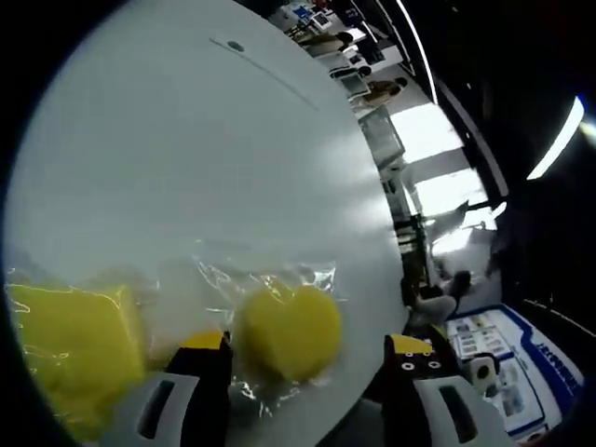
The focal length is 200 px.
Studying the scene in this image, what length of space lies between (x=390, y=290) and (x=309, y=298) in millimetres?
410

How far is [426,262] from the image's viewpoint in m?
0.70

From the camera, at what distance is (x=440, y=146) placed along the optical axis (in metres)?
3.25

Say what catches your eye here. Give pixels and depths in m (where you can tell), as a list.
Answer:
- round block (291, 330): 0.121 m
- square block (70, 349)
- white table (186, 140): 0.121 m

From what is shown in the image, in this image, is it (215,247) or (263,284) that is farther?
(263,284)

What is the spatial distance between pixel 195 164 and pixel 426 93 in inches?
222.56

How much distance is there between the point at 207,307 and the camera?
0.371ft

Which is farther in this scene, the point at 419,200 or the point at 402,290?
the point at 419,200

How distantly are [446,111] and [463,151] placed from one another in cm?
109.3

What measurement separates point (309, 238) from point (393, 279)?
394 mm

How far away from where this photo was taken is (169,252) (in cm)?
10.1

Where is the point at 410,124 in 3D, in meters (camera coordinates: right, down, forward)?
(2.383, -2.727, 3.570)

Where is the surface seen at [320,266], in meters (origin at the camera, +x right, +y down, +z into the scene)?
(0.015, 0.031, 0.233)

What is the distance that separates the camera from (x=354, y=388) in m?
0.23

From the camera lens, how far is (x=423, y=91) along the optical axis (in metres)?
3.25

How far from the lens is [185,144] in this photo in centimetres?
12.0

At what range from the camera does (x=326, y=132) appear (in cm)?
37.6

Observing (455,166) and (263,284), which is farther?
(455,166)
